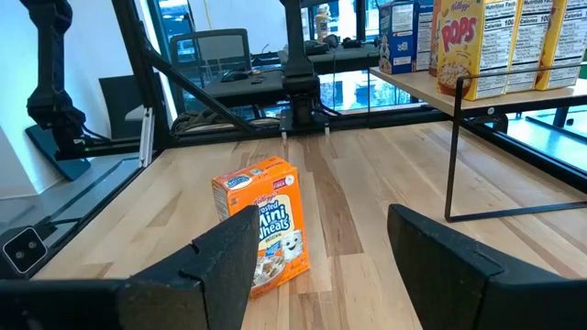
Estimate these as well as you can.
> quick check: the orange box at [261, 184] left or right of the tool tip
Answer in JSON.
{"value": "left"}
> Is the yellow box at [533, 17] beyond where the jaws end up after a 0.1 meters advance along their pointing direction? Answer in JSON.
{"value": true}
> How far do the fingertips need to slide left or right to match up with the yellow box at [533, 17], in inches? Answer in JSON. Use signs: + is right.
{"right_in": 9.5}
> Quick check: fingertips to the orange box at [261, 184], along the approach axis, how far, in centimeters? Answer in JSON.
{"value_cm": 15.0}
